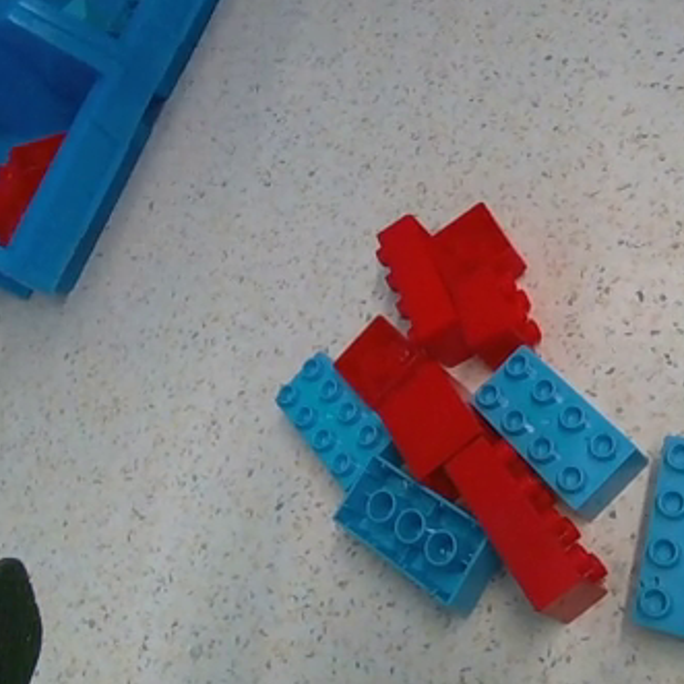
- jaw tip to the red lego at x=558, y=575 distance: 185 mm
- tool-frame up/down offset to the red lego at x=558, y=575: 124 mm down
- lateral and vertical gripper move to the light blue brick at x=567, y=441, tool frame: 53 mm right / 103 mm down
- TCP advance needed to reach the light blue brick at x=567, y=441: 174 mm
